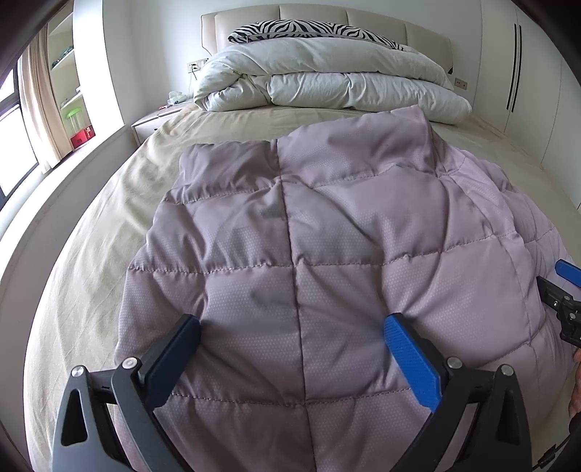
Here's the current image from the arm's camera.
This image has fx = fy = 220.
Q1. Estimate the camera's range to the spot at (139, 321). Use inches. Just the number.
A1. 3.9

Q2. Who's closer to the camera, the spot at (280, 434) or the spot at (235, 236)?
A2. spot at (280, 434)

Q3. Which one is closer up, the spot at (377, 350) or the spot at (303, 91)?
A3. spot at (377, 350)

